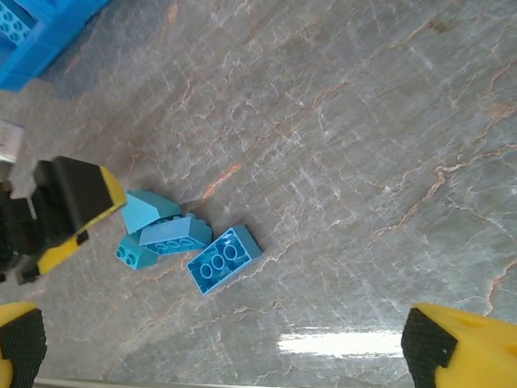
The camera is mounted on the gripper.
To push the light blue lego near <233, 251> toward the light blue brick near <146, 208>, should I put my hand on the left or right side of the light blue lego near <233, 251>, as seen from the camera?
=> right
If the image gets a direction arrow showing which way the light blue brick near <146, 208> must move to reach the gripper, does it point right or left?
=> right
